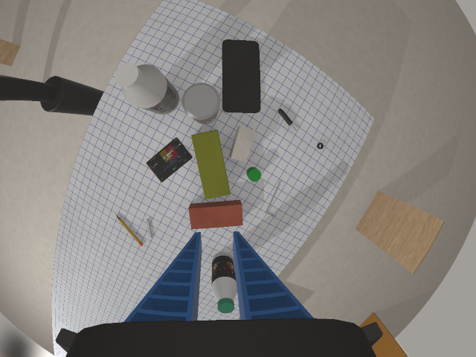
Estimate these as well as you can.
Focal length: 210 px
the bottle near (224, 281) offset from fingertips: right by 15 millimeters; down by 237 millimeters; forward by 186 millimeters
jaw alignment to the can: left by 19 millimeters; up by 74 millimeters
Tool tip up/down in camera frame to the bottle near (147, 88): up
fingertip distance (the block near (242, 143)): 286 millimeters
remaining fingertip advance to the block near (210, 163): 274 millimeters
finger-to-cap gap: 307 millimeters
